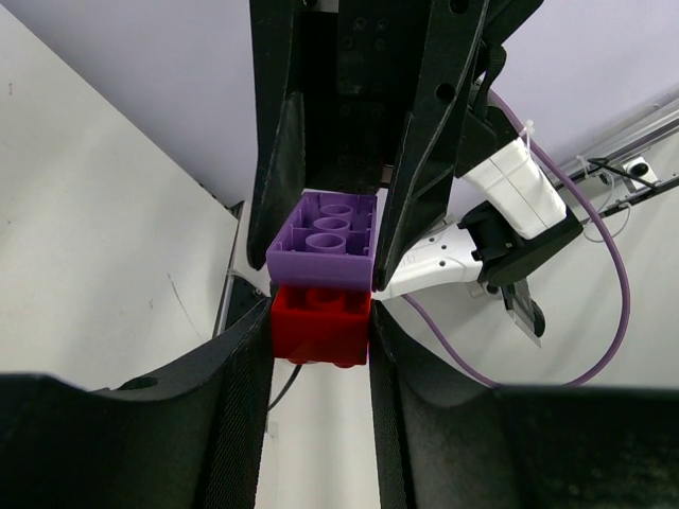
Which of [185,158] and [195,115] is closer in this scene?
[195,115]

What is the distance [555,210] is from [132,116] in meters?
0.601

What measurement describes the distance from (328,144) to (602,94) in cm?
68.5

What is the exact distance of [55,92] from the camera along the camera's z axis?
20.13 inches

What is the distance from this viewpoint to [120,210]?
50.8cm

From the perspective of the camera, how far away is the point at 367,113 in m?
0.198

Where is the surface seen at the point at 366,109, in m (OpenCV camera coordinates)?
(0.014, -0.070, 0.197)

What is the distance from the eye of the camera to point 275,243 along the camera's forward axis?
0.432 ft

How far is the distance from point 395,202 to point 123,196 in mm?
476

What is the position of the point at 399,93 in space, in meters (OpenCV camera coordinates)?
(0.028, -0.075, 0.189)

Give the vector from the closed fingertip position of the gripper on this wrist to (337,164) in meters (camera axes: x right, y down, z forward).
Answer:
(0.006, -0.065, 0.066)

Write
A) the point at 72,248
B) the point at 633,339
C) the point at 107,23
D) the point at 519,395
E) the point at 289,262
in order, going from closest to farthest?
the point at 519,395, the point at 289,262, the point at 72,248, the point at 107,23, the point at 633,339

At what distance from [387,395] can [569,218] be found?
0.429m

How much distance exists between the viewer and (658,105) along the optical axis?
0.710m

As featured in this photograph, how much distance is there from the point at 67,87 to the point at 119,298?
0.995 ft

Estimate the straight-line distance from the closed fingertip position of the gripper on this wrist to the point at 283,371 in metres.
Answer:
0.520

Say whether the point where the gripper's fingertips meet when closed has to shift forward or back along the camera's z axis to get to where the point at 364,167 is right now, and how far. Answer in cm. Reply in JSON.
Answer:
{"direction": "forward", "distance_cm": 6.3}

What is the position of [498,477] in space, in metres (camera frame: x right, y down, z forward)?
(0.014, 0.019, 0.036)

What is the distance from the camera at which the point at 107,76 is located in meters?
0.589

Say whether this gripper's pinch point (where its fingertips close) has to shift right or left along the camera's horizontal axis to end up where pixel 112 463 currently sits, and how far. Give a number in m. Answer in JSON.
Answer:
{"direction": "left", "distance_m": 0.021}

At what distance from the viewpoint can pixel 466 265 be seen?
474mm

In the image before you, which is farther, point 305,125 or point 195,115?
point 195,115

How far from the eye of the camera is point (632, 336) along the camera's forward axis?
124.3 cm

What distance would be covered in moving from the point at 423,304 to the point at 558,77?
25.06 inches

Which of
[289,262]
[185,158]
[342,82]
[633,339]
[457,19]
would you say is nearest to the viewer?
[289,262]

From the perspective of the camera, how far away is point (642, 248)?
101.9 cm

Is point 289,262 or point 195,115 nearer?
point 289,262
